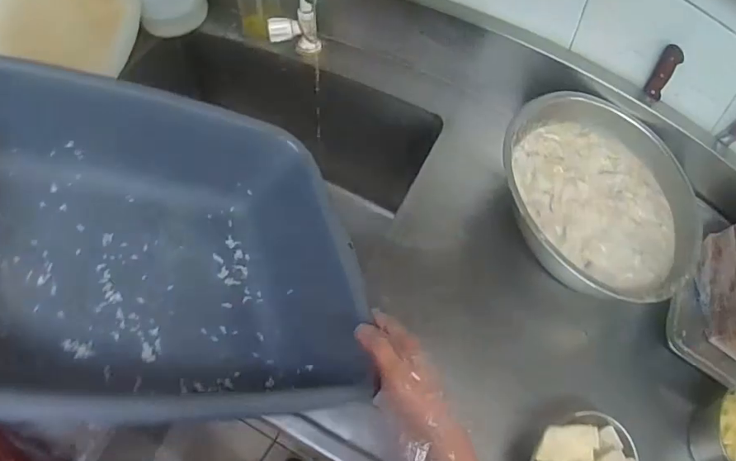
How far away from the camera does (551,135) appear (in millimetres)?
789

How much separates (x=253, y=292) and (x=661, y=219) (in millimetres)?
663

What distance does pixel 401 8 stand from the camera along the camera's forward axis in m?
0.878

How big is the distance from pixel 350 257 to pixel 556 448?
1.138 ft

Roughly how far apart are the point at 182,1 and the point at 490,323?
80.8 centimetres

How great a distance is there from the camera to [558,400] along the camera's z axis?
27.15 inches

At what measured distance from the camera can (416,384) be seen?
1.528 ft

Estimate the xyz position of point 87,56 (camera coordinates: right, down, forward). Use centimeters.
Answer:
(-46.2, -31.5, 74.3)

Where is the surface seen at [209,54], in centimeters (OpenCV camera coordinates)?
(-35.6, -42.4, 111.4)

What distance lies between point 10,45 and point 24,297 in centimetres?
44.8

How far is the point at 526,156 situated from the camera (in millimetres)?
755

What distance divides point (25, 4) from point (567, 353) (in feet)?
3.254

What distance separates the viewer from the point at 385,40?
0.902 m

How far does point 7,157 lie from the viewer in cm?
46.8

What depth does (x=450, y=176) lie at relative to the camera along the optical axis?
82.6 centimetres

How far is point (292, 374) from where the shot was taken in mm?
585

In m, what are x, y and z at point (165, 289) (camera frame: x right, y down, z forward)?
(-0.234, 0.068, 0.555)
